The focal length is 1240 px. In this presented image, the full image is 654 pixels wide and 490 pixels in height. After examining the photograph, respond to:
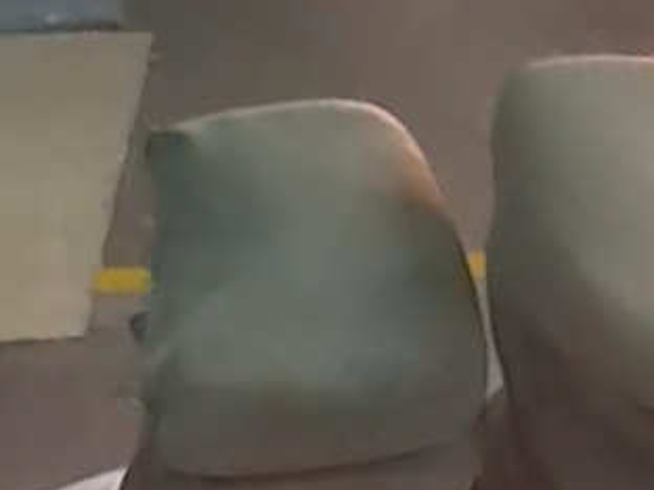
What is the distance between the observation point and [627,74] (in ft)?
3.11

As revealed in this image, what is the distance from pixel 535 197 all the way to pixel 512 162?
0.110 feet

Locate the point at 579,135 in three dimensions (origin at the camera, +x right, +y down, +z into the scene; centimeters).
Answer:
(19.5, -8.5, 96.8)

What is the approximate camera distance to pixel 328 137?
0.96 m

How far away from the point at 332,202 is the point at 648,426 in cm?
31.5

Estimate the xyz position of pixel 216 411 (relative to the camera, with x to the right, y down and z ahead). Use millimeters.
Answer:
(-60, 91, 671)

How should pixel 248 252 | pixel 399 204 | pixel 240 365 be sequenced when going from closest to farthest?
pixel 240 365 < pixel 248 252 < pixel 399 204

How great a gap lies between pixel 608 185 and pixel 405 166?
0.522 ft

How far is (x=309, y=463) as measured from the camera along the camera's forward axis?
0.70 metres

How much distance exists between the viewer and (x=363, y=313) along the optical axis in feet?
2.49

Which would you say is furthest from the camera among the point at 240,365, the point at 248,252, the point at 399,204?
the point at 399,204

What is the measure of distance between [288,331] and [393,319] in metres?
0.07

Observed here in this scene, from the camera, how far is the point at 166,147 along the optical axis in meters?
1.01

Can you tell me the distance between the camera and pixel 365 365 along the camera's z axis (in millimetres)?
703

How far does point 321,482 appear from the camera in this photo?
2.336 ft

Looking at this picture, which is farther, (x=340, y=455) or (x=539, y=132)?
(x=539, y=132)

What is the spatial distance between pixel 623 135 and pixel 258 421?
0.42 m

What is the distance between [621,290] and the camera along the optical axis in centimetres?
96.9

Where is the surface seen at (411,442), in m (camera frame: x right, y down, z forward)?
(0.049, 0.114, 0.714)

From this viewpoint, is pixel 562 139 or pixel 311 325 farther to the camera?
pixel 562 139

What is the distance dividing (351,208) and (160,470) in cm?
27.6

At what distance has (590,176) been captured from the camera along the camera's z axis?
0.97 m

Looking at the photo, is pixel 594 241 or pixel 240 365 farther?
pixel 594 241
